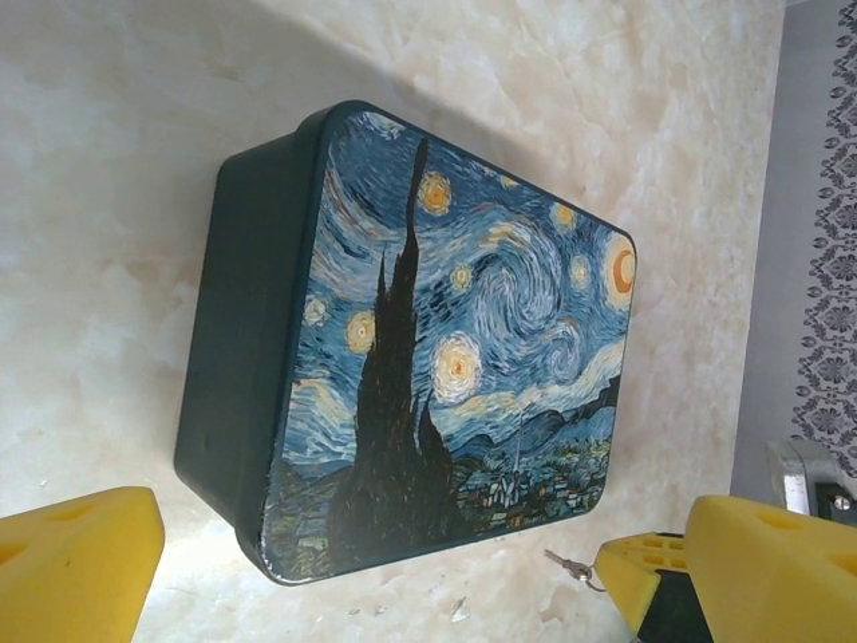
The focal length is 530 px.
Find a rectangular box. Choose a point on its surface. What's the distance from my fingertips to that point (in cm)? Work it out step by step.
Where the fingertips would meet: at (424, 518), depth: about 9.4 cm
Rectangular box: at (455, 335), depth: about 16.8 cm
Ahead = object depth - fingertip depth = 16.8 - 9.4 = 7.4 cm
Right of the fingertips: about 1.1 cm
Down from the fingertips: about -3.1 cm
Straight-line distance = sqrt(ahead^2 + right^2 + down^2) = sqrt(7.4^2 + 1.1^2 + (-3.1)^2) = 8.1 cm
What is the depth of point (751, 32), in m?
0.533
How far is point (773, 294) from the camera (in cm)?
65.1
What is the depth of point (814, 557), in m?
0.068
